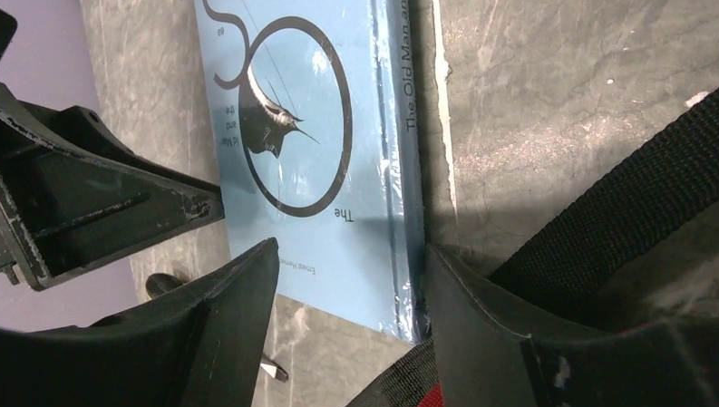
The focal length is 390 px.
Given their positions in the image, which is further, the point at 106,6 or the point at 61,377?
the point at 106,6

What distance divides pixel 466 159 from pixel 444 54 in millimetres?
37

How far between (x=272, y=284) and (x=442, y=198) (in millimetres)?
69

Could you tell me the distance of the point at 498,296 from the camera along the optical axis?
9.0 centimetres

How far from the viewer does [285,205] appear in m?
0.198

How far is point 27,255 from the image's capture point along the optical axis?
18.0 cm

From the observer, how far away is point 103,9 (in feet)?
1.348

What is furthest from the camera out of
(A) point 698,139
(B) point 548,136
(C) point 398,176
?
(C) point 398,176

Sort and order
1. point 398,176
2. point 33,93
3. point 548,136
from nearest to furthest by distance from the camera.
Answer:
1. point 548,136
2. point 398,176
3. point 33,93

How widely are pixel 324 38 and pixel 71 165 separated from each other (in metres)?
0.140

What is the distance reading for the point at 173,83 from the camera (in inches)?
12.18

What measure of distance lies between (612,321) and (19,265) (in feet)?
0.782

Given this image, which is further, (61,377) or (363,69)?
(363,69)

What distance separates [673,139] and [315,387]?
21.6 centimetres

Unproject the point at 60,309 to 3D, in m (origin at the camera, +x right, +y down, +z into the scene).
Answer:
(-0.394, 0.140, 0.520)

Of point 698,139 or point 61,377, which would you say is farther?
point 698,139

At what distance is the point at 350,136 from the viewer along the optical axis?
15.7 cm

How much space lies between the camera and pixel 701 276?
0.094 m

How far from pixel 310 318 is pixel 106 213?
4.68 inches

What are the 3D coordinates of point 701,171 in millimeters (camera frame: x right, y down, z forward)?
(78, -7, 87)

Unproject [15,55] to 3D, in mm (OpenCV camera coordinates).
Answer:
(-424, -183, 486)

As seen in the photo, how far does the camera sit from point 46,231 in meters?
0.187

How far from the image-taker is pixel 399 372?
17.6cm
